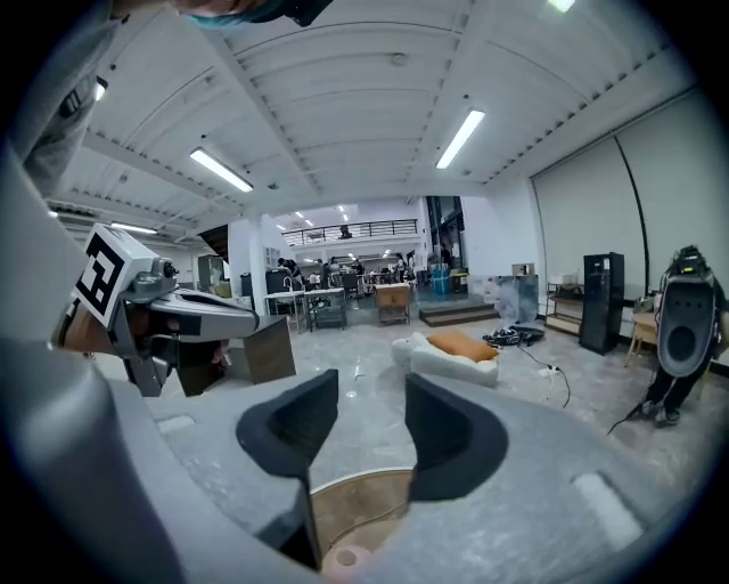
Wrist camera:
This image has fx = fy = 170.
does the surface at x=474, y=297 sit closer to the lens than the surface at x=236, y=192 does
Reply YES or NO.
NO
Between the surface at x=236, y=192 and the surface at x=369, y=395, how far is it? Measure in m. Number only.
4.16
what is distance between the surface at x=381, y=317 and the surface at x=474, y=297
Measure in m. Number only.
2.53
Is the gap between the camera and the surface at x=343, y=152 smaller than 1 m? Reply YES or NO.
NO
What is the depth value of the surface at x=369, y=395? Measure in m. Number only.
1.32
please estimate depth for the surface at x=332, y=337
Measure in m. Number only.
3.00
